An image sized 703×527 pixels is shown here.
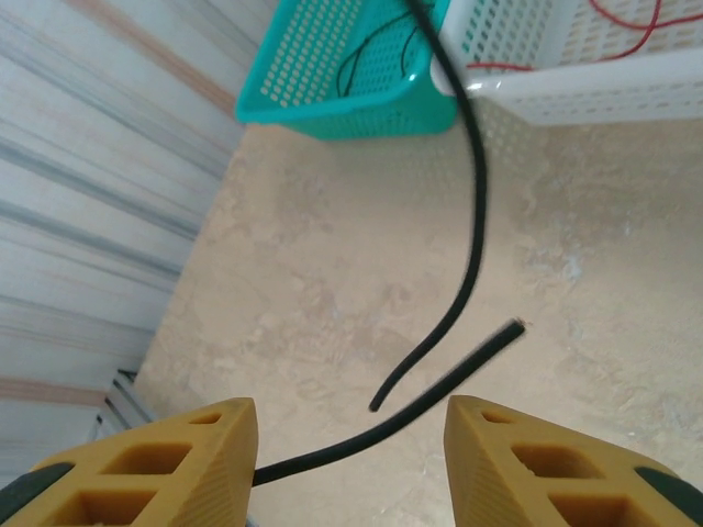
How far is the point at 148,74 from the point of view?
0.643 m

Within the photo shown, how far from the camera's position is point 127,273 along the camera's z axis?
674 mm

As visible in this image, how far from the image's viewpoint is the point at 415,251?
1.310 feet

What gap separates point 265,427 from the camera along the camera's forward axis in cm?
44.4

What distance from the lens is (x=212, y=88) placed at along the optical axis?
715 millimetres

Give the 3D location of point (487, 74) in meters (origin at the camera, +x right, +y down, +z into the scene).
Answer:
(0.107, -0.144, 0.333)

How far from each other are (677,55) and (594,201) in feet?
0.395

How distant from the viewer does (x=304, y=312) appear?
464mm

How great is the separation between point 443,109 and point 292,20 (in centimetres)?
25.1

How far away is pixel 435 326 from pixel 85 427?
61.3cm

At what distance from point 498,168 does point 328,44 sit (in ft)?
1.015

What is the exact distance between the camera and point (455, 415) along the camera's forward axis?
8.7cm

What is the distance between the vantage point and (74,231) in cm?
61.3

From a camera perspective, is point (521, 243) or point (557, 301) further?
point (521, 243)

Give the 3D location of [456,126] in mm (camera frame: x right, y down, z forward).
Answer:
(104, -130, 419)

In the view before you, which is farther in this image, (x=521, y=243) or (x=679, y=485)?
(x=521, y=243)

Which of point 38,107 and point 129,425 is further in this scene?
point 129,425
